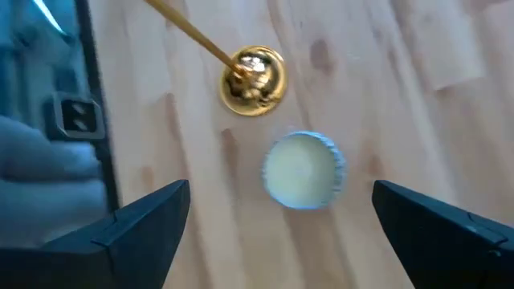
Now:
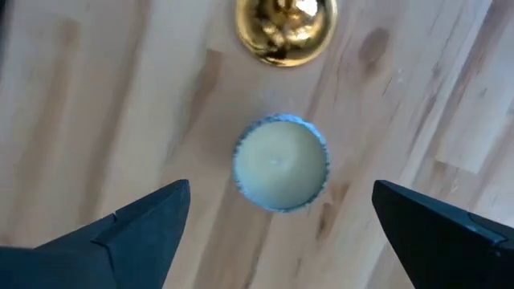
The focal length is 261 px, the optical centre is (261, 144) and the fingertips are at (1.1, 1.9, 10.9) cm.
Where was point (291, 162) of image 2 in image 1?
[308, 164]
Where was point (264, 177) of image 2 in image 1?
[296, 187]
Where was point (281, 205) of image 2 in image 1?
[323, 198]
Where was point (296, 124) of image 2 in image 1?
[292, 135]
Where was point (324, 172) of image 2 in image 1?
[334, 159]
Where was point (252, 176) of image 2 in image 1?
[287, 190]
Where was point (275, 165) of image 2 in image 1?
[300, 174]
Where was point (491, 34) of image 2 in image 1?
out of view
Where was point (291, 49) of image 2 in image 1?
[265, 95]
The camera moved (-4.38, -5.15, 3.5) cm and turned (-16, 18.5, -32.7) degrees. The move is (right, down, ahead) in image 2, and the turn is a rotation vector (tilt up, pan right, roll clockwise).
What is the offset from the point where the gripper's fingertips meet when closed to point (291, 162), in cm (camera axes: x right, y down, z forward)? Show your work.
In image 1: (308, 164)
Lens distortion: small
Corrected for the turn = (308, 164) rotated by (16, -18.5, 32.7) degrees = (229, 92)
Disparity in y = 92 − 162 = -70 px
Pixels from centre = 92 − 144 = -52 px
Depth = (focal length × move down − pixels from centre × move ahead) / disparity = (261 × (-5.15) − (-52) × 3.5) / (-70) = (-1344.15 − (-182)) / (-70) = -1162.15 / (-70) = 16.6 cm
Right of the camera = (x − centre x) × depth / focal length = (291 − 261) × 16.6 / 261 = 1.9 cm
Down from the camera = (y − centre y) × depth / focal length = (162 − 144) × 16.6 / 261 = 1.1 cm
Offset = (right, down, depth) − fingertips = (1.9, 1.1, 16.6) − (1.1, 1.9, 10.9) = (0.8, -0.8, 5.7) cm
Between the fingers? no
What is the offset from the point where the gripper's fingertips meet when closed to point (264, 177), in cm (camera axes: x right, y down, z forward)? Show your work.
In image 1: (296, 187)
Lens distortion: small
Corrected for the turn = (296, 187) rotated by (16, -18.5, 32.7) degrees = (207, 105)
Disparity in y = 105 − 177 = -72 px
Pixels from centre = 105 − 144 = -39 px
Depth = (focal length × move down − pixels from centre × move ahead) / disparity = (261 × (-5.15) − (-39) × 3.5) / (-72) = (-1344.15 − (-136.5)) / (-72) = -1207.65 / (-72) = 16.8 cm
Right of the camera = (x − centre x) × depth / focal length = (264 − 261) × 16.8 / 261 = 0.2 cm
Down from the camera = (y − centre y) × depth / focal length = (177 − 144) × 16.8 / 261 = 2.1 cm
Offset = (right, down, depth) − fingertips = (0.2, 2.1, 16.8) − (1.1, 1.9, 10.9) = (-0.9, 0.2, 5.9) cm
Between the fingers? no
